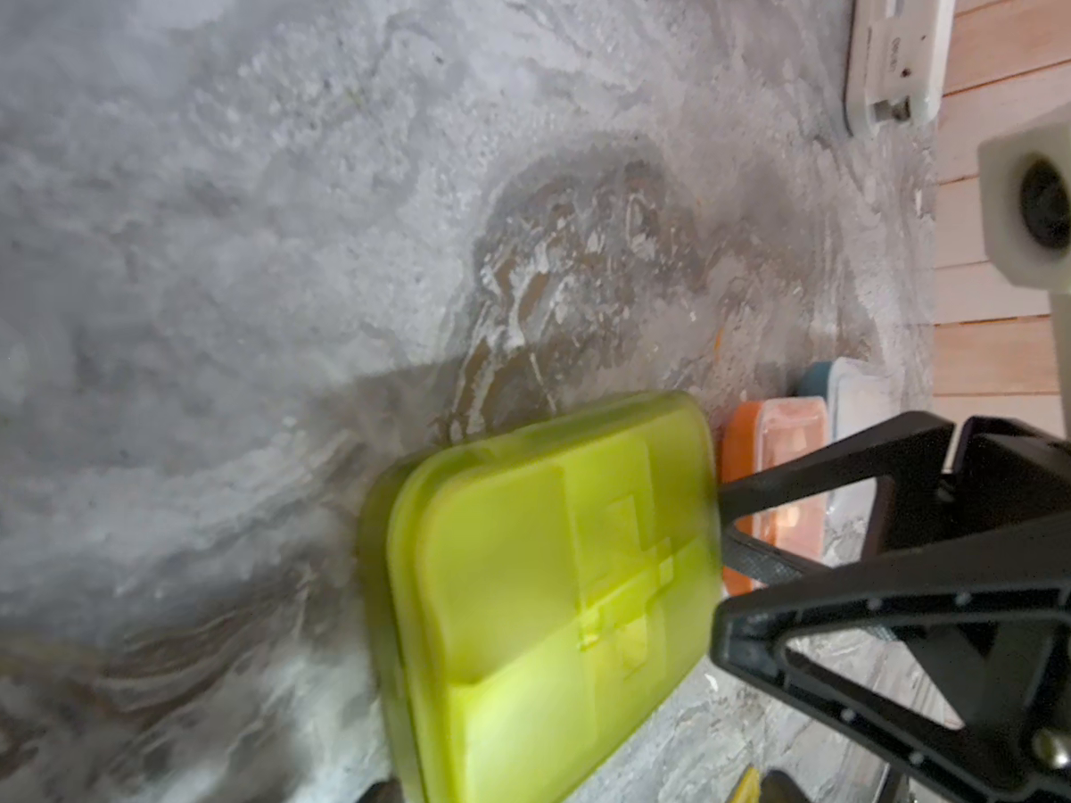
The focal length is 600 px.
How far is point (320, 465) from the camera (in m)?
0.098
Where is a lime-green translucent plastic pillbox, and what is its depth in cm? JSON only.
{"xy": [535, 617], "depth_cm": 11.1}
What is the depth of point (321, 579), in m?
0.100
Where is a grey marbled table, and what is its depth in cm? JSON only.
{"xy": [108, 282], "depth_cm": 7.6}
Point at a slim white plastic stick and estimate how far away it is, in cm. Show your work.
Position in the image: (902, 15)
Edge pixels: (852, 17), (951, 30)
Apparent span = sqrt((951 - 852)^2 + (30 - 17)^2) = 100 px
Real span: about 4.4 cm
Distance = focal length * real span / apparent span = 600 * 4.4 / 100 = 26.4 cm
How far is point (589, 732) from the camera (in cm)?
12.5
